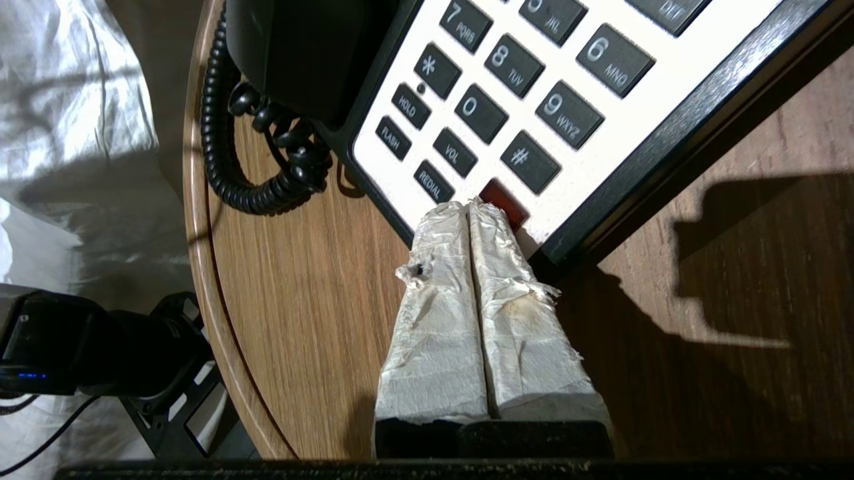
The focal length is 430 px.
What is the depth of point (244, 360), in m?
0.261
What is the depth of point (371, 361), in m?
0.207
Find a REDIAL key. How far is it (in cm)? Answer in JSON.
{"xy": [434, 181], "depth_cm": 13.5}
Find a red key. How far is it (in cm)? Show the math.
Location: (504, 201)
Edge pixels: (486, 185), (523, 223)
Apparent size = √((523 − 486)² + (223 − 185)²) = 53 px
Real size ≈ 1.5 cm
Depth = focal length × real size / apparent size = 430 × 1.5 / 53 = 12.2 cm
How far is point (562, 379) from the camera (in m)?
0.075
